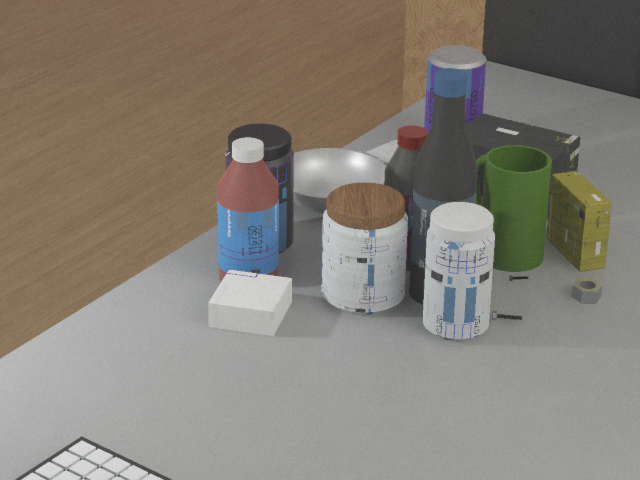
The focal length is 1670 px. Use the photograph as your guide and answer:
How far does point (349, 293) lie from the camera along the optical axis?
1.586 metres

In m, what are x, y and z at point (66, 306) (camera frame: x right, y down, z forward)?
(-0.472, 0.124, 3.106)

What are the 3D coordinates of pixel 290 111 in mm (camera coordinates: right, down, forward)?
(-69, -302, 3924)

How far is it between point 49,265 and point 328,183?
150.4 cm

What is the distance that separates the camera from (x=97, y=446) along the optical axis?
137.8cm

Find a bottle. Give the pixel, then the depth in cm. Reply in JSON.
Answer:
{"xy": [248, 213], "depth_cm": 159.9}

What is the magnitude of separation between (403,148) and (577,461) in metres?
0.388

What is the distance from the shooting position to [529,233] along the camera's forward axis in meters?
1.662

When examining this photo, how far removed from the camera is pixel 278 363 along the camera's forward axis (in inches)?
59.89

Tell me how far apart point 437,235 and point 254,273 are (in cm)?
19.9

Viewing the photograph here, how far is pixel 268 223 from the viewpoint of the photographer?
161.4 cm

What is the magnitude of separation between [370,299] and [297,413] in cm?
18.0

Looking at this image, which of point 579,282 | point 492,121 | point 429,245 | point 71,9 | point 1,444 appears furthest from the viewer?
point 71,9

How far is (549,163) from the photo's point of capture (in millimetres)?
1649

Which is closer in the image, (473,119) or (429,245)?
(429,245)

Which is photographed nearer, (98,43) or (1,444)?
(1,444)

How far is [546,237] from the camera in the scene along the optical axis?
1.743m

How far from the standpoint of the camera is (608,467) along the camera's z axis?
1385 mm
